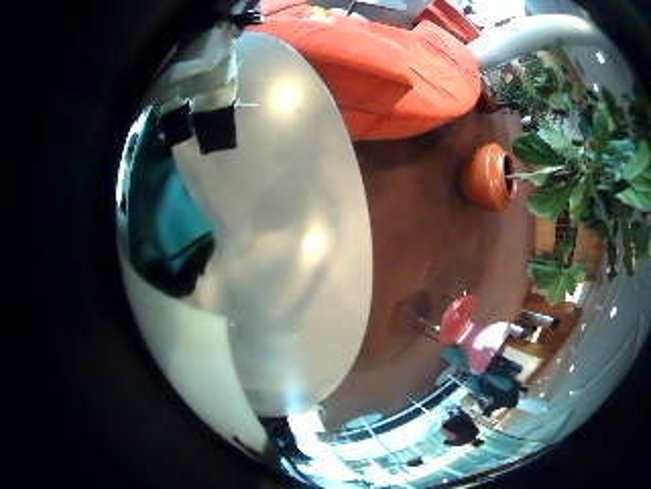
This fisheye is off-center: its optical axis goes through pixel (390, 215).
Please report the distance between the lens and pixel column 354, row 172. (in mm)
201 millimetres
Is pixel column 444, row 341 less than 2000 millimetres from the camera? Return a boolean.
True
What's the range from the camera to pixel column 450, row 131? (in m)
1.487 metres
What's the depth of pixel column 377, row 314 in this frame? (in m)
1.103 metres
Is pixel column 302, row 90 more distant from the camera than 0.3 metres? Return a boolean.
False
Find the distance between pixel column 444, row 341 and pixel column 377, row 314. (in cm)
58.8 centimetres
